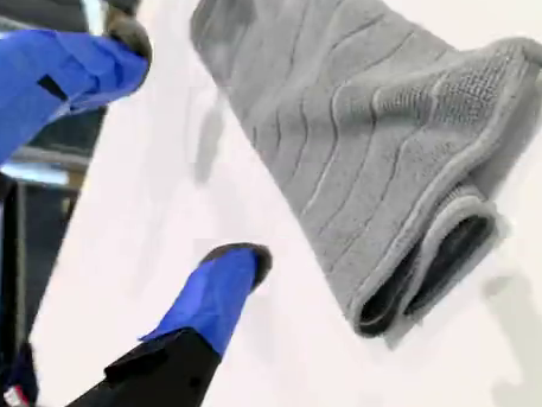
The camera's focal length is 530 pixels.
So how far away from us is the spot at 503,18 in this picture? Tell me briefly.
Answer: Around 20.9 centimetres.
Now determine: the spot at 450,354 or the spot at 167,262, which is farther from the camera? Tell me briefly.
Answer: The spot at 167,262 is more distant.
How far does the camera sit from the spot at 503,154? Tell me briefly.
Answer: Depth: 20.3 centimetres.
